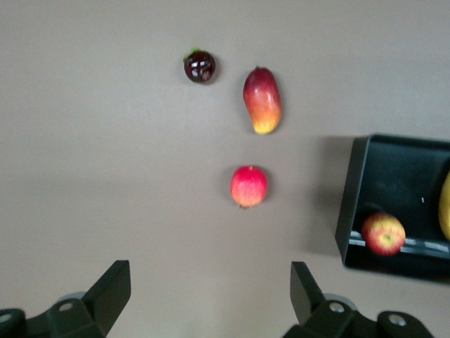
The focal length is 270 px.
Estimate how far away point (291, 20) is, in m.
0.52
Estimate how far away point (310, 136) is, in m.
0.55
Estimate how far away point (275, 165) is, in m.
0.57
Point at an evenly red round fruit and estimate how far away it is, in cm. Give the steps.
Location: (249, 186)
Opposite edges: (249, 165), (249, 206)
Apparent span = 206 − 165 = 41 px
Physical span ≈ 7.9 cm
Depth = focal length × physical span / apparent span = 270 × 7.9 / 41 = 52.0 cm
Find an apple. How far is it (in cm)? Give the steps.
Location: (384, 234)
Opposite edges: (373, 213), (394, 255)
Apparent span = √((394 − 373)² + (255 − 213)²) = 47 px
Physical span ≈ 8.3 cm
Depth = focal length × physical span / apparent span = 270 × 8.3 / 47 = 47.7 cm
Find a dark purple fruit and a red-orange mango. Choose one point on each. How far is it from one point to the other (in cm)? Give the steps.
Dark purple fruit: at (200, 67), depth ≈ 51.0 cm
Red-orange mango: at (262, 99), depth ≈ 49.6 cm
Gap across the image ≈ 13.1 cm
Depth gap = 51.0 − 49.6 = 1.4 cm
Total distance = √(gap across the image² + depth gap²) = √(13.1² + 1.4²) = 13.2 cm
